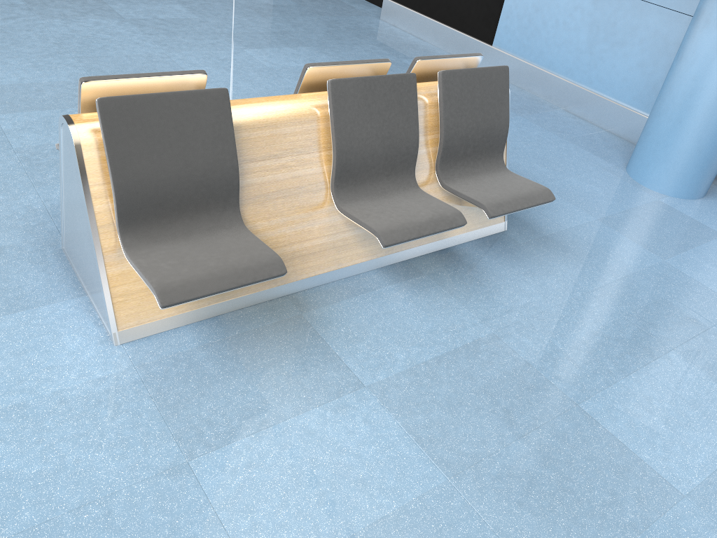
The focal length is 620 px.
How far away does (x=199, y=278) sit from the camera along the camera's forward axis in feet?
7.19

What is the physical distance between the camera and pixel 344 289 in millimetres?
2953

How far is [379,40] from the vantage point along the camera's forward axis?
663cm

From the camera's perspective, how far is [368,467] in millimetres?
2145

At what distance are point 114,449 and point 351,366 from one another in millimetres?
941

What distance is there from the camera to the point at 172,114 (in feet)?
7.51

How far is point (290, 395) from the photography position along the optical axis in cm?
236

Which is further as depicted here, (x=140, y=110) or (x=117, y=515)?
(x=140, y=110)

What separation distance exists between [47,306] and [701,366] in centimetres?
291

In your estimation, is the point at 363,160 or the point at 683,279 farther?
the point at 683,279

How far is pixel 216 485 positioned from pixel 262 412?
1.11ft

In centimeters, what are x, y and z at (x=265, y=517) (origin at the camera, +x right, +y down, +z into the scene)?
(-29, 77, 193)

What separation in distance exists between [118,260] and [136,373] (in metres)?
0.43

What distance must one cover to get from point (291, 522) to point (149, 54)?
4412 millimetres

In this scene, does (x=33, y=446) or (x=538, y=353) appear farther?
(x=538, y=353)

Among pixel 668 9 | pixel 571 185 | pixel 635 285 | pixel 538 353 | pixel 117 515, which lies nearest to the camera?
pixel 117 515

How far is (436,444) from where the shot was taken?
227 cm

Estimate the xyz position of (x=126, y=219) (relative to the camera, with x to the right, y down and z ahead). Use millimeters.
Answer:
(-859, -183, 2297)

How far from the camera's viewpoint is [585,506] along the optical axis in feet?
7.06

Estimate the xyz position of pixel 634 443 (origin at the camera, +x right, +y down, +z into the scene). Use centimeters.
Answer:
(108, 68, 243)

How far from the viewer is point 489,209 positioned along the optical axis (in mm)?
2983

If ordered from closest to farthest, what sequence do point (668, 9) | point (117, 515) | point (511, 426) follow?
point (117, 515) → point (511, 426) → point (668, 9)

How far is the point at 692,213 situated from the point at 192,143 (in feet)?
11.5
